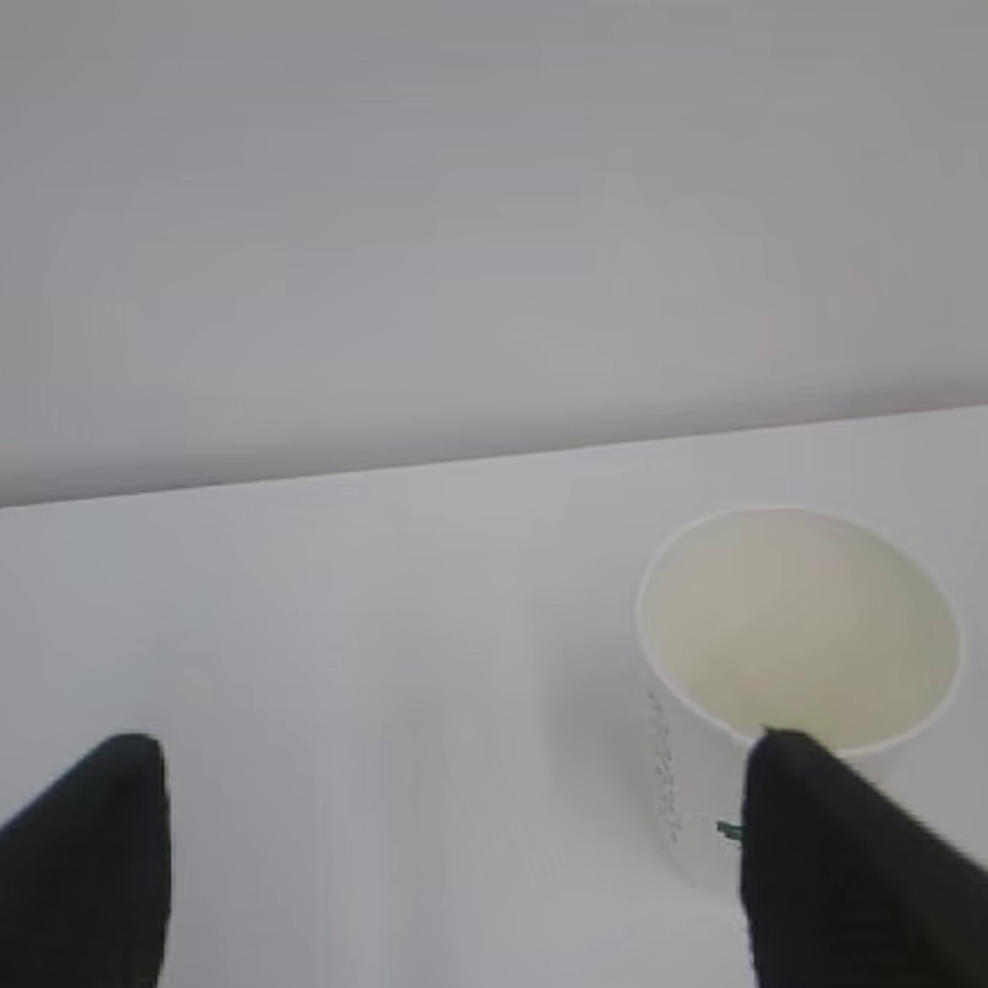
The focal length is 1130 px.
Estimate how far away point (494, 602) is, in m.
0.479
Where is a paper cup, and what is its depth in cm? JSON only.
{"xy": [783, 618], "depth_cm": 37.1}
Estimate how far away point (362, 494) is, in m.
0.531
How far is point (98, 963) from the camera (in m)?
0.094
